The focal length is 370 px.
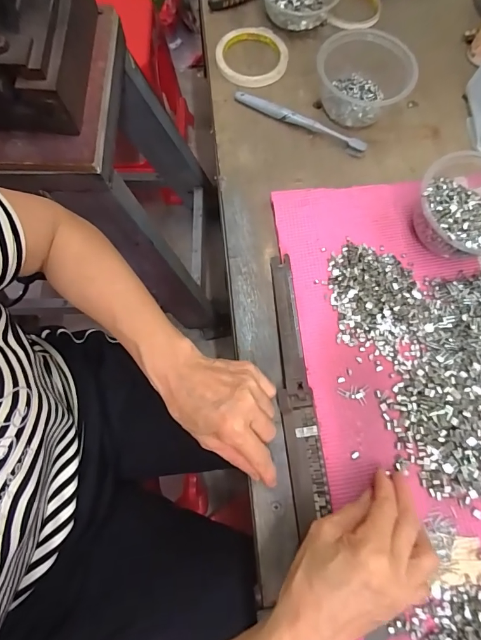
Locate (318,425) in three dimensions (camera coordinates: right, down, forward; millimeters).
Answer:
(73, 97, 356)

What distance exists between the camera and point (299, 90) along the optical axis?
46.0cm

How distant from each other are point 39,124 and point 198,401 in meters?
0.429

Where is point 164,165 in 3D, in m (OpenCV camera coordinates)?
(-0.202, -0.411, 0.935)

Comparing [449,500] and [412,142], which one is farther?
[412,142]

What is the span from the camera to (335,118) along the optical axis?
0.450m

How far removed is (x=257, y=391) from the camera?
0.338 metres

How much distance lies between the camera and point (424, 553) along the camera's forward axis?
298 mm

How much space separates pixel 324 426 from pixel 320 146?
1.091 feet

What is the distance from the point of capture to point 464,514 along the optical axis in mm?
348

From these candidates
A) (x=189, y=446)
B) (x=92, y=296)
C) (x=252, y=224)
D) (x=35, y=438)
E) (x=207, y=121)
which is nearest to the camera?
(x=35, y=438)

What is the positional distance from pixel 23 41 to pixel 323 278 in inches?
17.31

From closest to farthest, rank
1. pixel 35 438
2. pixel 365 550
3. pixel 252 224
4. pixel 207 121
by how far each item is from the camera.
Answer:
1. pixel 365 550
2. pixel 35 438
3. pixel 252 224
4. pixel 207 121

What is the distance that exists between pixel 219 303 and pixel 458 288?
2.582ft

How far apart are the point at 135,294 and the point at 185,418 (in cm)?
12.6

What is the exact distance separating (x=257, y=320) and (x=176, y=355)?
101 millimetres

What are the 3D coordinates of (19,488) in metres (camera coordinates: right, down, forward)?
(-0.170, 0.128, 0.297)

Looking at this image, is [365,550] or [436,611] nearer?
[365,550]

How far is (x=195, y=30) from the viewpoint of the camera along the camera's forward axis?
1310mm

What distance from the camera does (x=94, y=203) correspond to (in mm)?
561

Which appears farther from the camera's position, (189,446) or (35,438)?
(189,446)

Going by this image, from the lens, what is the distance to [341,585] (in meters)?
0.267

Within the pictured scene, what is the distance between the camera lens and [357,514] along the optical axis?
0.307 metres
